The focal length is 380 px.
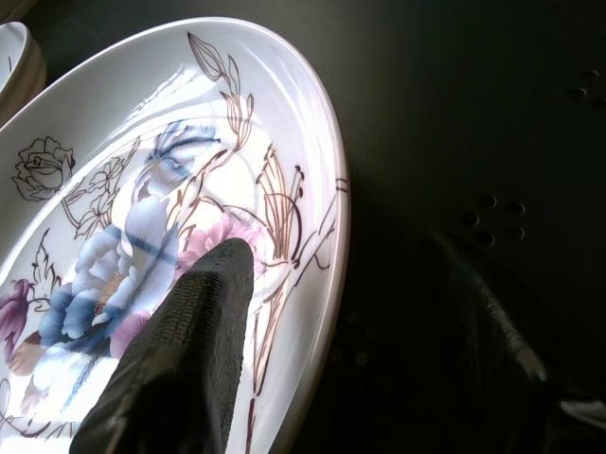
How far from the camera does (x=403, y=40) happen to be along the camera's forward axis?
0.153 m

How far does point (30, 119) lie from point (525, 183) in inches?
8.54

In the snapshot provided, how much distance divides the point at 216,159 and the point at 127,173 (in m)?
0.053

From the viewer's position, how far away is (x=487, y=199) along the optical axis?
11.1 cm

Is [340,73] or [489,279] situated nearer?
[489,279]

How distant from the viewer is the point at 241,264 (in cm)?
9.7

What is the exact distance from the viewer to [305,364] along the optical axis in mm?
71

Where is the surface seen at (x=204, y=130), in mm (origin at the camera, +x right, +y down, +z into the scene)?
(-42, -41, 166)

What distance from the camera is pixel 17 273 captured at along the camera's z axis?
182 mm

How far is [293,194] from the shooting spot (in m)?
0.125

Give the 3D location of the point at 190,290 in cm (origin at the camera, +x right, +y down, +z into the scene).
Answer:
(-2.1, 1.3, 7.3)

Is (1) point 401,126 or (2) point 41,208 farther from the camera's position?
(2) point 41,208

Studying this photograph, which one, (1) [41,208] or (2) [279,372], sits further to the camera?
(1) [41,208]

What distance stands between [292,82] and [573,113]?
84 mm

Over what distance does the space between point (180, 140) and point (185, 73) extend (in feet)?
0.096

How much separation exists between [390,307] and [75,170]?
0.175m

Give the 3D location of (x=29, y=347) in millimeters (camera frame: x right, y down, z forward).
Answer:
(-110, 50, 155)

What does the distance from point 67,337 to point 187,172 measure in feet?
0.261

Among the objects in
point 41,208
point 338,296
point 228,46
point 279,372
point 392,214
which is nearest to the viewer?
point 338,296

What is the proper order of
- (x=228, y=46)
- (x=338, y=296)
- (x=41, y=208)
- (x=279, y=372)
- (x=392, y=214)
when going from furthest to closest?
(x=41, y=208) > (x=228, y=46) > (x=392, y=214) > (x=279, y=372) > (x=338, y=296)

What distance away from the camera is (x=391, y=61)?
0.151 metres

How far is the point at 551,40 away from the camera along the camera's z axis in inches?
4.96

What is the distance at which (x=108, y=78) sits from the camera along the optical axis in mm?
180
